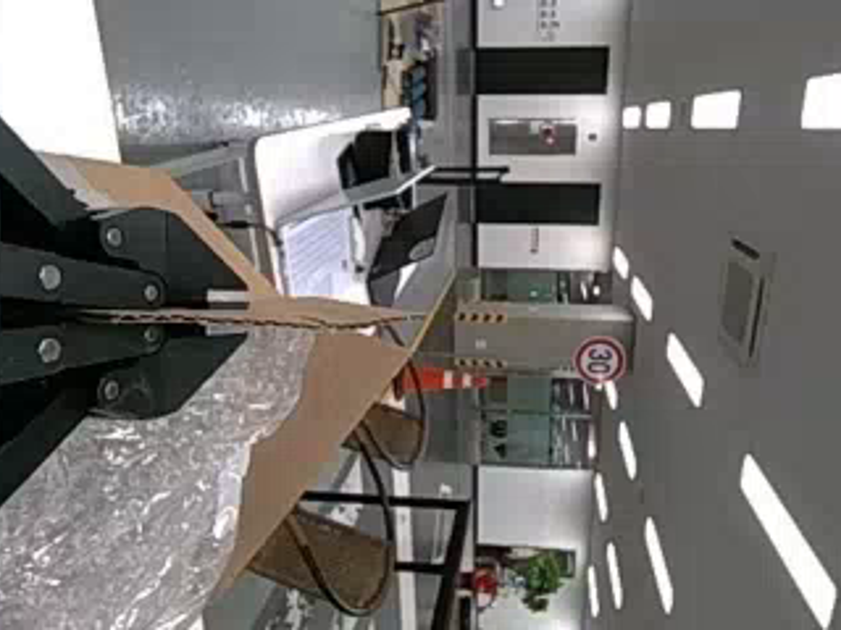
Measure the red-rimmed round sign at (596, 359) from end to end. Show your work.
Actual size ~ 43.4 cm
Endpoints: (576, 359), (624, 359)
Size in the image = 624 - 576 = 48 px
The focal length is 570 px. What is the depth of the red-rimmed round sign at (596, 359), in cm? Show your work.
Distance = focal length * actual size / size in the image = 570 * 43.4 / 48 = 515.4 cm
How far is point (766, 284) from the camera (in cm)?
371.9
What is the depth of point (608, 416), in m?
10.072
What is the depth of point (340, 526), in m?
1.839
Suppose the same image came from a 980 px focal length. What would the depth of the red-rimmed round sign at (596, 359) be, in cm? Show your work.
Distance = focal length * actual size / size in the image = 980 * 43.4 / 48 = 886.1 cm
